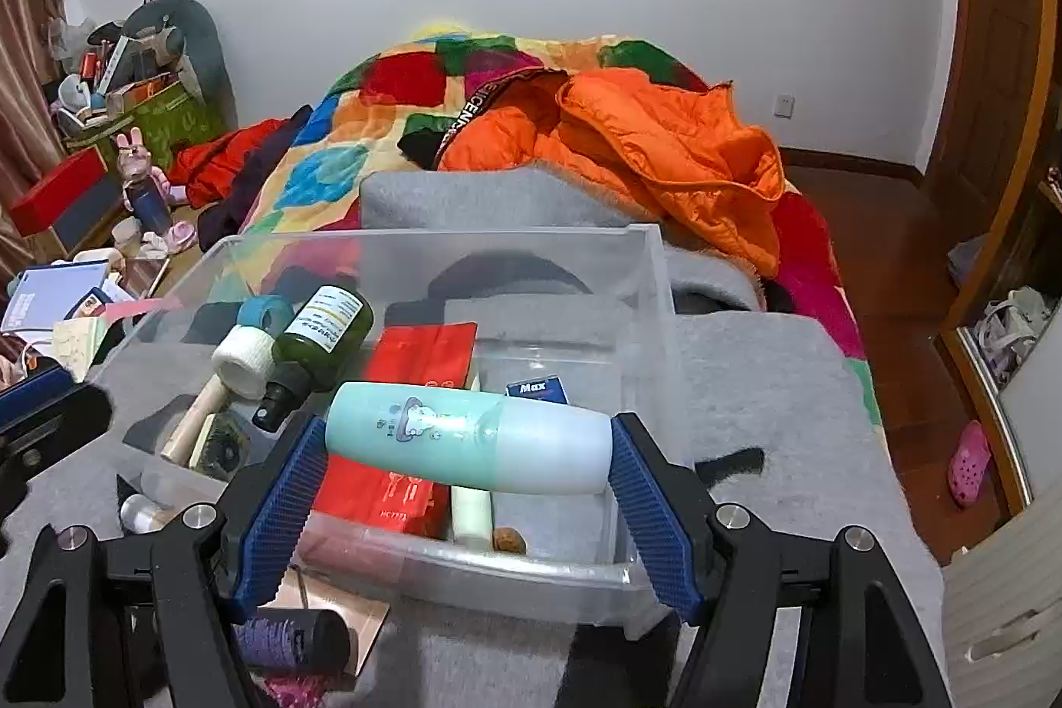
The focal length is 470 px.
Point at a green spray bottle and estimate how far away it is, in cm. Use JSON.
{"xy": [332, 324], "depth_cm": 24.5}
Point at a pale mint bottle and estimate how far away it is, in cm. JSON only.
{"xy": [485, 442], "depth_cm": 10.7}
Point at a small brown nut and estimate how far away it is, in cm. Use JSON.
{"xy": [507, 538], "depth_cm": 16.5}
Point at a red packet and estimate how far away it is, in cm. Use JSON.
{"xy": [413, 355], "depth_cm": 22.9}
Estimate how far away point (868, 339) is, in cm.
91.4
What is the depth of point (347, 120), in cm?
71.9
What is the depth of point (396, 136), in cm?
68.7
